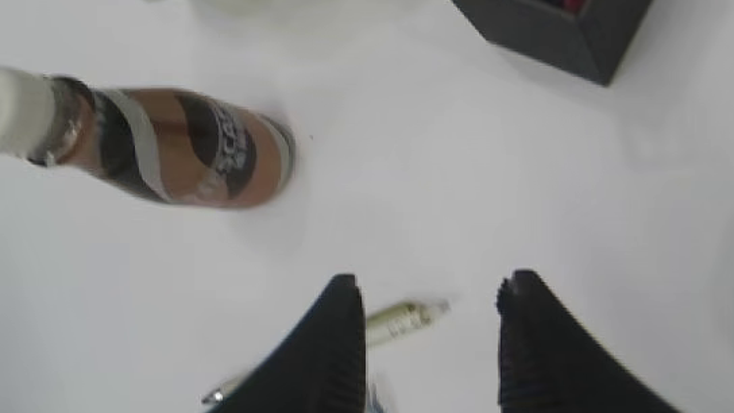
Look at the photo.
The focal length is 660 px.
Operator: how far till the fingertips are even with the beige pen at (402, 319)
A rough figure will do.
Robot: about 0.17 m
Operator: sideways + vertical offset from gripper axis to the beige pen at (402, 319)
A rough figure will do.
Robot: 0.01 m left and 0.14 m down
